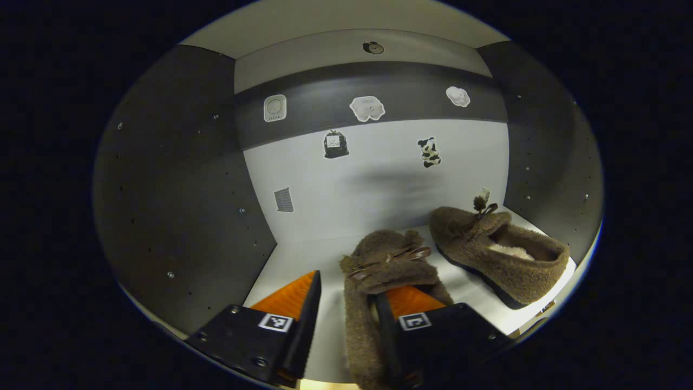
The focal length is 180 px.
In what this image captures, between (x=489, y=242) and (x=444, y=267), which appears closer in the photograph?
(x=489, y=242)

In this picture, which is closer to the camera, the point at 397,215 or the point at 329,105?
the point at 329,105

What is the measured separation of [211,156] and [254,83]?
5.84 inches

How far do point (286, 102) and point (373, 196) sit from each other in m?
0.21

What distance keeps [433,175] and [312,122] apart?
0.678ft

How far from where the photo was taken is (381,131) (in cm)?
22.5

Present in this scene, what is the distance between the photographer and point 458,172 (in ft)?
0.82

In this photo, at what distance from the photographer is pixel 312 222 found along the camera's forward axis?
28.8 centimetres

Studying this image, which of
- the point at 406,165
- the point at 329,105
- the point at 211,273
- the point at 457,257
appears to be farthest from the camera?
the point at 406,165

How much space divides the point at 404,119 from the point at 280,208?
0.25m

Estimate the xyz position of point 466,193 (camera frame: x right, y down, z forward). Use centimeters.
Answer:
(21.8, -0.6, 26.5)

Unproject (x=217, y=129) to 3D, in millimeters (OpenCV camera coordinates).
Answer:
(-179, -105, 170)

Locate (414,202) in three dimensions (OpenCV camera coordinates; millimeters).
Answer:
(110, 12, 273)

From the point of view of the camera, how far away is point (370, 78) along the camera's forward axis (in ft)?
0.62

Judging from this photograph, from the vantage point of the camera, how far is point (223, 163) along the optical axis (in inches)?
7.41

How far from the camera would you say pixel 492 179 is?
9.90 inches

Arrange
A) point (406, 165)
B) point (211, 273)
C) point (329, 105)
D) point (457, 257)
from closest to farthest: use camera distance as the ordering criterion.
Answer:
point (211, 273) < point (457, 257) < point (329, 105) < point (406, 165)

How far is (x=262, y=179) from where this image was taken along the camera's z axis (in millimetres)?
254

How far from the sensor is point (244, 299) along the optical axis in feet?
0.54

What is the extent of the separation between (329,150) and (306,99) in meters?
0.09

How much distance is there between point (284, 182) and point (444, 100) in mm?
293

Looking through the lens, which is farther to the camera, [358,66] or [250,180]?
[250,180]

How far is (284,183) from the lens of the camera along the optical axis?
0.845 feet
